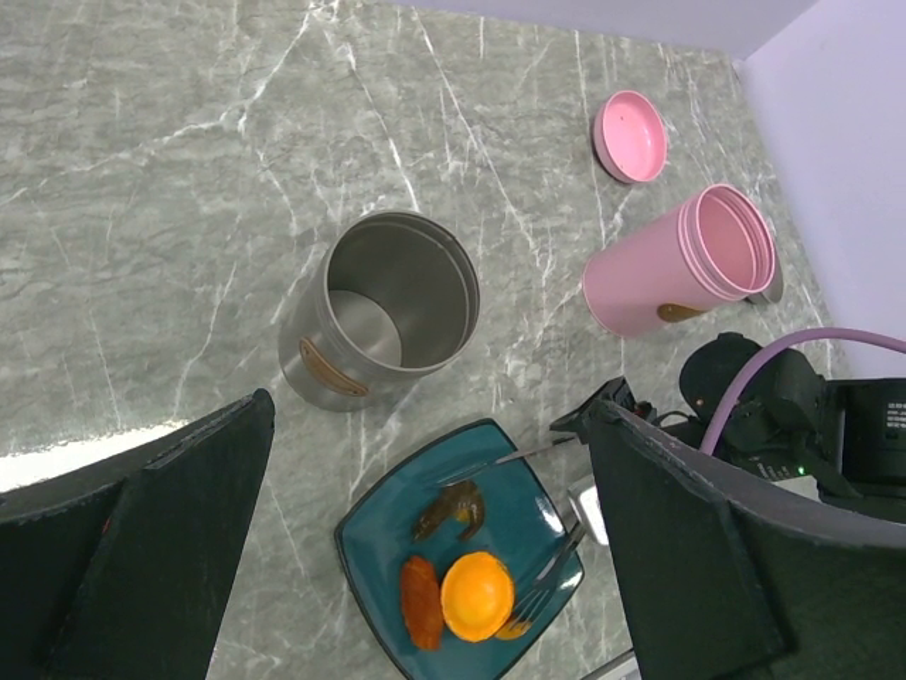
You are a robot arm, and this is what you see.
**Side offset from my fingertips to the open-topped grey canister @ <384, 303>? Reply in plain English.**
From here, 0.05 metres to the left.

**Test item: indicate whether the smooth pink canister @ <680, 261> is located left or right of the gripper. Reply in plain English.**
Right, as far as I can tell.

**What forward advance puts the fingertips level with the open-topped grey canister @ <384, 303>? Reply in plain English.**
That'd be 0.25 metres.

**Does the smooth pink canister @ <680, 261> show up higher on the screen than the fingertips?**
Yes.

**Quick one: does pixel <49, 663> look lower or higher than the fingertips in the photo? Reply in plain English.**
In the photo, pixel <49, 663> appears lower than the fingertips.

